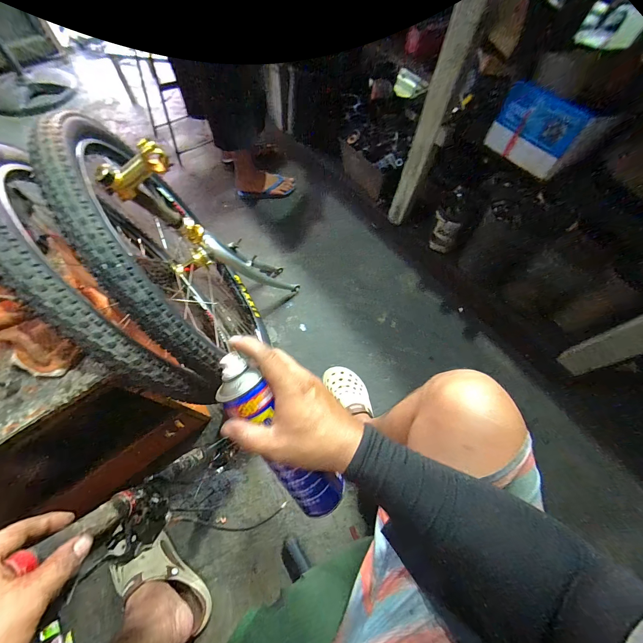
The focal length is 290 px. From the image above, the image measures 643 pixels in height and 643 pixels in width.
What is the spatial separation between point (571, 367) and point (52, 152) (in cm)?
125.2

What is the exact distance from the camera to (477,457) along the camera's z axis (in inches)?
13.34

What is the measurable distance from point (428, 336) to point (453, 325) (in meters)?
0.091

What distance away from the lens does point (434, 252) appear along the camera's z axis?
104.7 cm

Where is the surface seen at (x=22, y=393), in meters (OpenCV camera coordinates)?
(-0.430, 0.103, 0.419)

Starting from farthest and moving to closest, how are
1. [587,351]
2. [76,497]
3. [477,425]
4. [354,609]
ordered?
[587,351]
[76,497]
[354,609]
[477,425]

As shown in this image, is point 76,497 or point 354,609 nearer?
point 354,609

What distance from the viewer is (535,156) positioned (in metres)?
0.661

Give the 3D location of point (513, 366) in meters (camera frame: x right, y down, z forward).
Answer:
(0.646, 0.150, 0.979)

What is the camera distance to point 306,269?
3.640ft

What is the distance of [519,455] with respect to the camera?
33.5cm

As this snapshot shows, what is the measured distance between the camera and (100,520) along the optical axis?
32.5 centimetres

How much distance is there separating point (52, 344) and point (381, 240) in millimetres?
1065

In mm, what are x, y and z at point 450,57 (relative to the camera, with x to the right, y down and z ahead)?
(299, -612, 674)

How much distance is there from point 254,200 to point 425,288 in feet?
2.597

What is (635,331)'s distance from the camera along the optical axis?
0.597 m

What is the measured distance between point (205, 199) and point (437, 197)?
937 mm

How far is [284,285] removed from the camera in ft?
3.164

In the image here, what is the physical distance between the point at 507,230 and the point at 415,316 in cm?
37.8

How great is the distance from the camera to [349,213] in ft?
4.049

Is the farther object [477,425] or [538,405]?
[538,405]

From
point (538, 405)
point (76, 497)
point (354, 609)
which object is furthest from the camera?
point (538, 405)

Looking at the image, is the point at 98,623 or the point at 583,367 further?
the point at 583,367
